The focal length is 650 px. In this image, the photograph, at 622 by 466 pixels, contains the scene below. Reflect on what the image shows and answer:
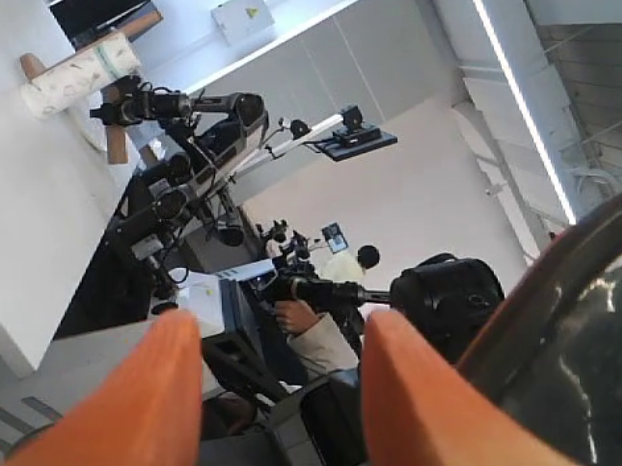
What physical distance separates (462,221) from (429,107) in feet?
3.625

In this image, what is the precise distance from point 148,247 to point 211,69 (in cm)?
459.1

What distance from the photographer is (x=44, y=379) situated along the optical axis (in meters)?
1.579

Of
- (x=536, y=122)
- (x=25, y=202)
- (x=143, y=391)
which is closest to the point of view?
(x=143, y=391)

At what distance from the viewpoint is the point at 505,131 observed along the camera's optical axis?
574.9 cm

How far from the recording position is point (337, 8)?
221.92 inches

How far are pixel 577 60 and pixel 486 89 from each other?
101.4 cm

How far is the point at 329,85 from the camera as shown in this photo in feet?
18.758

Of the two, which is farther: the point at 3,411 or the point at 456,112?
the point at 456,112

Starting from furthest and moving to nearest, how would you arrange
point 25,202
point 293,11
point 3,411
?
point 293,11
point 3,411
point 25,202

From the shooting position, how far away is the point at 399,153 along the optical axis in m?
5.950

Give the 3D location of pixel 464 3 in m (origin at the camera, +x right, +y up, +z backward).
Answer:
(1.225, 1.842, -5.194)

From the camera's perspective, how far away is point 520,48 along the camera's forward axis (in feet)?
14.839

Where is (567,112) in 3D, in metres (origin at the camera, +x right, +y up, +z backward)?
(1.812, 0.858, -4.705)

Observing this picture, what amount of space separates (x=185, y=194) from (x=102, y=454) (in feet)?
4.395

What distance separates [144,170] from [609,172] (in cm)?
393.3

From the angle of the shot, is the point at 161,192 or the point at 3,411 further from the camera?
the point at 161,192

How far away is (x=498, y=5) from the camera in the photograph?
14.574 ft

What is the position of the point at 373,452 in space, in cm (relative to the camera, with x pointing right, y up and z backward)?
(1.0, -3.6, -11.3)

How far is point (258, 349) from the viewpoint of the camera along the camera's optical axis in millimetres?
1701

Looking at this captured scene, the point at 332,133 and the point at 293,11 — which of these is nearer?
the point at 332,133

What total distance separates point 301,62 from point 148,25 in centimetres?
135.0

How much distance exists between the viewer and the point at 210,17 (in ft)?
18.583
